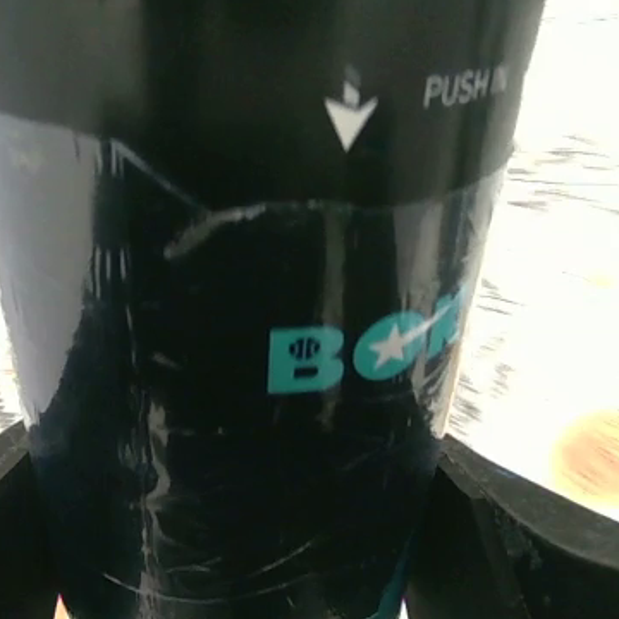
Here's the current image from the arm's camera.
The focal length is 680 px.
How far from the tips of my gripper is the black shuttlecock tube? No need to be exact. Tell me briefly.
The black shuttlecock tube is located 0.10m from the end effector's fingertips.
